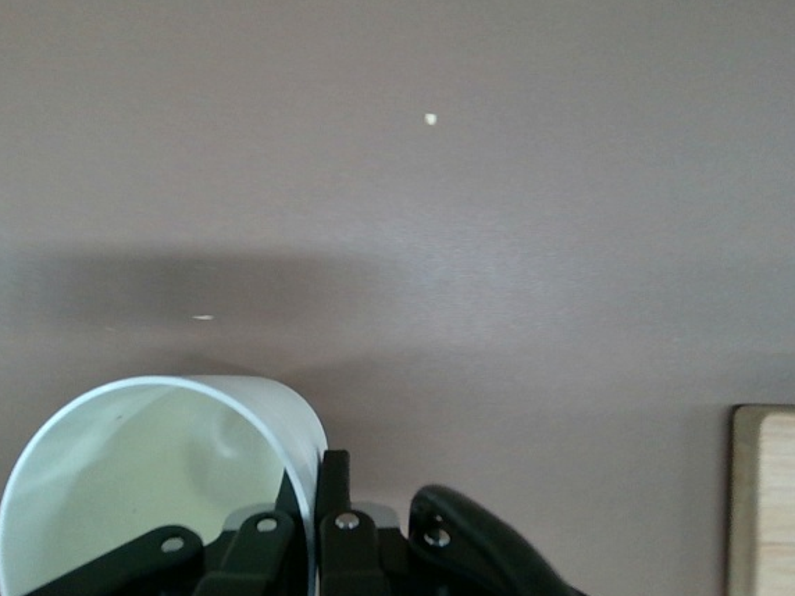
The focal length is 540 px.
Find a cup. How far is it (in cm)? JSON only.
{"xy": [148, 453], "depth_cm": 17.9}
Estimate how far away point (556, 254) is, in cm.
22.7
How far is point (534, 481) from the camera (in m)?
0.225
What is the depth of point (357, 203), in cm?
22.6
